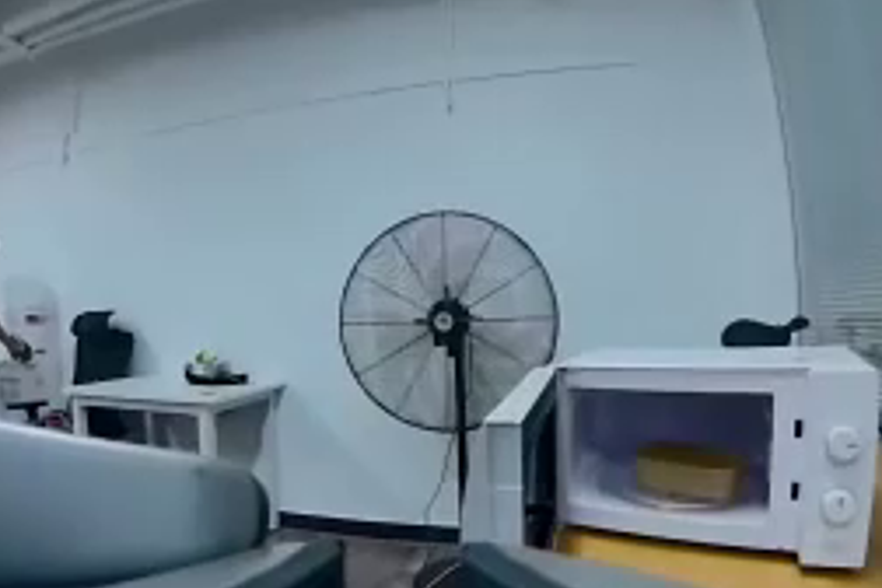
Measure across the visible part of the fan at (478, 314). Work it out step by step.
Real span ≈ 75.4 cm
Opposite edges: (379, 405), (537, 262)
Span in pixels = √((537 − 379)² + (405 − 262)²) = 213 px
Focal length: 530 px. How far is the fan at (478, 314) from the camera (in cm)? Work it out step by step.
Distance from the camera = focal length × real span / span in pixels = 530 × 75.4 / 213 = 187.6 cm
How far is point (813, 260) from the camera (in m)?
1.582
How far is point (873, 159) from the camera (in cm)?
118.4
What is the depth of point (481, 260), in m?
1.824
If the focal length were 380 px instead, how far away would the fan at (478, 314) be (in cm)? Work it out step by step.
Distance from the camera = focal length × real span / span in pixels = 380 × 75.4 / 213 = 134.5 cm
